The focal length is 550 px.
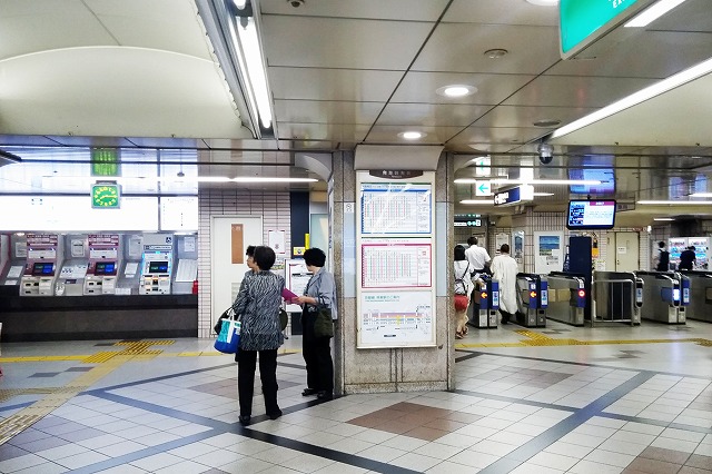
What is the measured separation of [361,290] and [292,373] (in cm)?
192

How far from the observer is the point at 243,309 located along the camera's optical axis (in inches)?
209

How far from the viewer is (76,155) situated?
720 centimetres

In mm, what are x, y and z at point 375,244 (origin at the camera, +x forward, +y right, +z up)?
(6230, 219, -81)

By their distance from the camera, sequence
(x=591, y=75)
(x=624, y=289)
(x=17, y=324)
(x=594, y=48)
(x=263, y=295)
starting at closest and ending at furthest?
(x=594, y=48), (x=591, y=75), (x=263, y=295), (x=17, y=324), (x=624, y=289)

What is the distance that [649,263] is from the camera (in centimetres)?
2223

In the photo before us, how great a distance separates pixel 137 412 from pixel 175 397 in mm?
591

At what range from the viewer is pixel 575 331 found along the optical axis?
11.2 metres

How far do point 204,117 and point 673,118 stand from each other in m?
5.77

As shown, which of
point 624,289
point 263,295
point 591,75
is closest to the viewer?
point 591,75

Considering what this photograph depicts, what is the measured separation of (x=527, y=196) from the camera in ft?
33.7

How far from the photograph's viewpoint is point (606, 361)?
801 cm

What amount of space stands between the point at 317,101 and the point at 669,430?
4.20m

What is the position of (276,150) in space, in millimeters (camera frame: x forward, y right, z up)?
(6656, -956, 1036)

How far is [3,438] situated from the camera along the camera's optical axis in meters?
4.80

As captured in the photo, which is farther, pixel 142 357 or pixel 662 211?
pixel 662 211

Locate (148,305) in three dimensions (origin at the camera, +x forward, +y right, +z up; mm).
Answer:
(10477, -3925, -1294)

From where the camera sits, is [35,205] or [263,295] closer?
[263,295]

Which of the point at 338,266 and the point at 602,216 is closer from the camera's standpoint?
the point at 338,266

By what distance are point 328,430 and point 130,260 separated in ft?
24.3

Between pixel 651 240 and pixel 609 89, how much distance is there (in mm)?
22348

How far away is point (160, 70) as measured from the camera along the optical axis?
256 inches

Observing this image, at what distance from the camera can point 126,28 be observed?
19.3 ft
